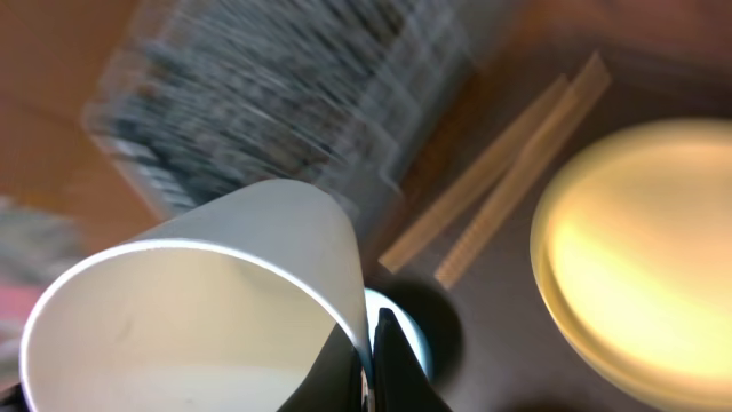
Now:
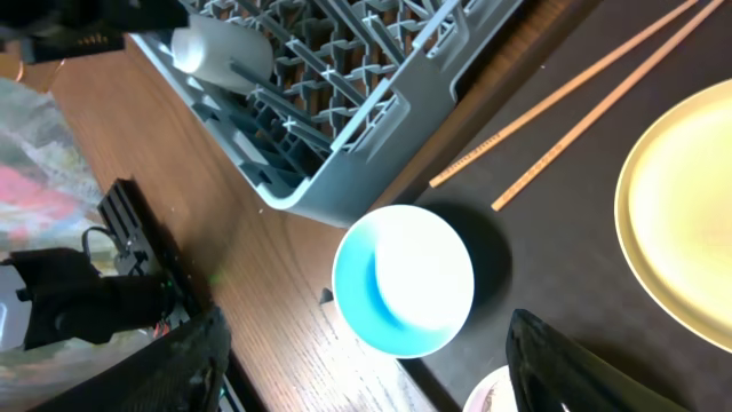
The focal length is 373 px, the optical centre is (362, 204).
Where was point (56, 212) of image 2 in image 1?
hidden
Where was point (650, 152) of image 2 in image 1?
[565, 219]
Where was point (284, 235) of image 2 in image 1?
hidden
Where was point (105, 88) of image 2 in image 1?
[118, 207]
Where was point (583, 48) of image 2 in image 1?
[499, 135]
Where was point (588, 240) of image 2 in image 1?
[530, 304]
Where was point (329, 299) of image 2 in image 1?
hidden
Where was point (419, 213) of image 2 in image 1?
[375, 296]
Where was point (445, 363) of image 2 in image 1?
out of view
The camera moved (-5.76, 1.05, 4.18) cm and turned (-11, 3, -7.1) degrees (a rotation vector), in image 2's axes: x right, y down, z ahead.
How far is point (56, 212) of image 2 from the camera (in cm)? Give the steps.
In image 1: hidden, so can't triangulate
Estimated depth ≈ 80.7 cm
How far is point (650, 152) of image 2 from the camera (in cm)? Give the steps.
In image 1: (565, 219)
Lens distortion: small
With the camera's turn undone = (565, 219) rotated by (11, -3, 7.1) degrees = (542, 171)
Shift in x = 542 − 650 = -108 px
Pixels from centre = 542 − 362 = 180 px
Depth = (focal length × move right − pixels from centre × move ahead) / shift = (373 × (-5.76) − 180 × 4.18) / (-108) = (-2148.48 − 752.4) / (-108) = -2900.88 / (-108) = 26.9 cm
